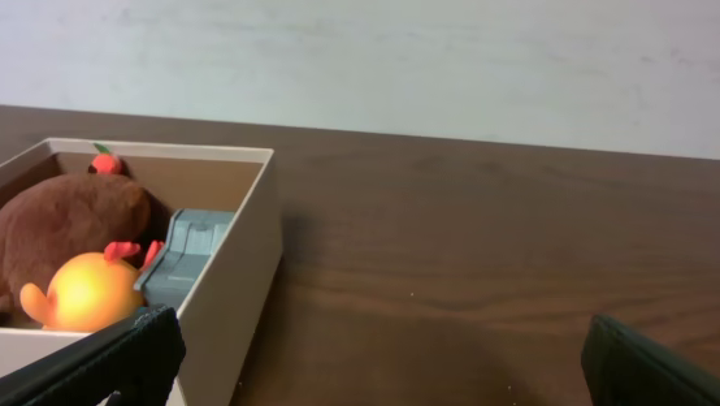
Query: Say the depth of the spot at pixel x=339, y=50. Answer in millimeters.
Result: 549
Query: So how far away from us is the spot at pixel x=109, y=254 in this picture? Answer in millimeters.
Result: 258
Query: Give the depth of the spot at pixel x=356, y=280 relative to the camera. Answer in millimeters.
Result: 358
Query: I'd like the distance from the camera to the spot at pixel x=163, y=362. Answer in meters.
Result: 0.094
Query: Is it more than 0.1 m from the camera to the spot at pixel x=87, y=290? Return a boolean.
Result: true
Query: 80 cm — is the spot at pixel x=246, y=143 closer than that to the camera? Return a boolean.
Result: true
